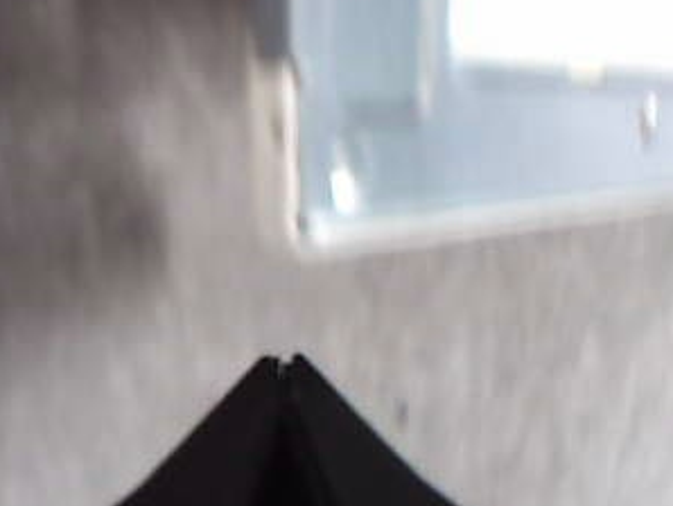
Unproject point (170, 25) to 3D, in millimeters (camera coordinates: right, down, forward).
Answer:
(-25, -34, 152)

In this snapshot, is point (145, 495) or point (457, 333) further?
point (457, 333)

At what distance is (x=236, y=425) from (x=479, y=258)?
12.2cm

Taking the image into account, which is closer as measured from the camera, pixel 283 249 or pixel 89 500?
pixel 89 500

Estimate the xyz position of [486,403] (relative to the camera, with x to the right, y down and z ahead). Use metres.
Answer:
(0.033, 0.033, 0.233)

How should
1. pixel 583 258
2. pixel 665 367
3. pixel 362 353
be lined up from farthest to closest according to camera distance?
pixel 665 367 > pixel 583 258 > pixel 362 353

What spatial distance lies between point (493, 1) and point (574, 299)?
13.4 cm

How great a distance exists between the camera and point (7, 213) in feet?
0.445

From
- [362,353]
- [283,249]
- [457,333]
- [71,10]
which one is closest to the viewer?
[71,10]

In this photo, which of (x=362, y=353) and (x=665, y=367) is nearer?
(x=362, y=353)

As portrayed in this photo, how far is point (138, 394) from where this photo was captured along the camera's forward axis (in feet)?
0.514

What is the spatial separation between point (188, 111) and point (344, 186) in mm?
49

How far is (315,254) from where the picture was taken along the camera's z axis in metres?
0.183

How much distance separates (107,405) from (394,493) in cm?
6.9

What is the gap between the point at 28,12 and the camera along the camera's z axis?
0.438ft

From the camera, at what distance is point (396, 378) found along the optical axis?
0.206m

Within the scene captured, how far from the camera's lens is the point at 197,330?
164 millimetres

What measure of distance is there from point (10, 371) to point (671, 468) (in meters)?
0.230

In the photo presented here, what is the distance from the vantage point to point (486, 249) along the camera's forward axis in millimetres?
225

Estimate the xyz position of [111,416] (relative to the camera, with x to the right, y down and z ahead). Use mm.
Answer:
(-34, 24, 153)

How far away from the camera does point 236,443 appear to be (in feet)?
0.346

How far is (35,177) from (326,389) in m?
0.051

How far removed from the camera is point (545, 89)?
14.8cm
